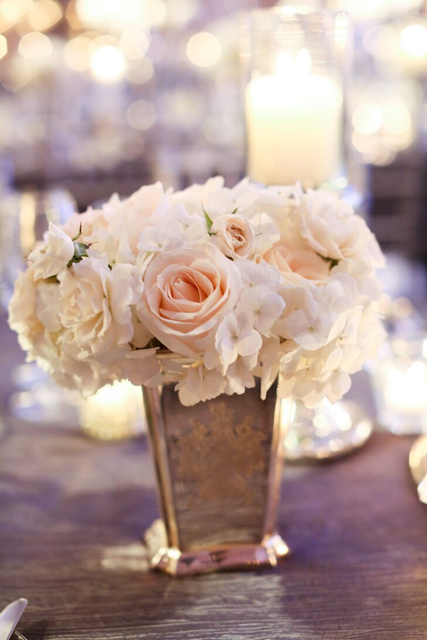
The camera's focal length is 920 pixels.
In this photo, does the flower arrangement lie less than 1000 mm from the point the shot was taken from? Yes
What's the length of the vector from the glass candle holder at x=296, y=96 to the cream colored rose at x=188, y=295? Roughly is fine. 299 mm
I'm trying to figure out how much farther back the vase base at x=212, y=555 is than the cream colored rose at x=188, y=295. Any idea? Roughly is fine. 119 mm
the depth at the spot at pixel x=354, y=442? Roughly is fine. 839 mm
For this image, determine the depth of the glass candle holder at x=296, y=96. Roughly is fine. 797 mm
Find the real distance, not the image one, between the metallic vase at x=216, y=481 and the flower arrangement at x=204, y=293. Roughly is fine. 170 mm
What's the range from the camera to the metallic vase at x=216, y=481? Roughly is fine. 675 mm
what is distance of the spot at pixel x=105, y=312 to the camera
Roughly is fine. 561 mm
